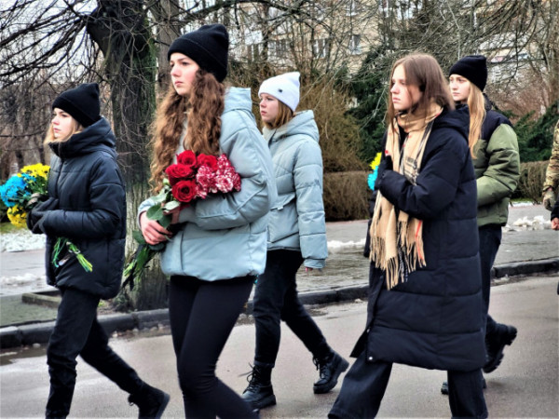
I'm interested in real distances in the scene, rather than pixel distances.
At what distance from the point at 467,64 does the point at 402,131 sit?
1507 mm

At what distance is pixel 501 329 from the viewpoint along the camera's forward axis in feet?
18.2

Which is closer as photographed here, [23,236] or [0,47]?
[0,47]

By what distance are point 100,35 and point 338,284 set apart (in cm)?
397

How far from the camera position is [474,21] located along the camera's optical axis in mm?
11000

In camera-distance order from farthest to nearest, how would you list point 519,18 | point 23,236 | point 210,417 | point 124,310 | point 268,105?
point 23,236, point 519,18, point 124,310, point 268,105, point 210,417

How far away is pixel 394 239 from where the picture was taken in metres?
3.64

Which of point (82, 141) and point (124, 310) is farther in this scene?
point (124, 310)

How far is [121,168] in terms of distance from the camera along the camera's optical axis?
345 inches

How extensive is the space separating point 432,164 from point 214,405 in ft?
4.47

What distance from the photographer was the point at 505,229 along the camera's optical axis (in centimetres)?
1642

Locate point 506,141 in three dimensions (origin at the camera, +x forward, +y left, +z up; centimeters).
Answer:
(517, -142, 43)

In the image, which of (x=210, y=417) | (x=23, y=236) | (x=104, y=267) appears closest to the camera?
(x=210, y=417)

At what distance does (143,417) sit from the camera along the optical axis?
456 centimetres

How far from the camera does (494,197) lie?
5129 mm

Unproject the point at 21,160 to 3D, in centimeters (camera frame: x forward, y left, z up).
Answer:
(3209, 1002, 190)

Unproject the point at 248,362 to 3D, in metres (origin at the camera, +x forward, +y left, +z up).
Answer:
(6.32, 0.24, -1.17)

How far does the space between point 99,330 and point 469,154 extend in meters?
2.20

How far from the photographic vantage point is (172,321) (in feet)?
11.6

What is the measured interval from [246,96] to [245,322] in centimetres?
480

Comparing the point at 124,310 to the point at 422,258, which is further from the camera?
the point at 124,310

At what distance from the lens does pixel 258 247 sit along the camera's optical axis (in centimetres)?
357

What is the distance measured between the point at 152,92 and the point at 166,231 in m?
5.40
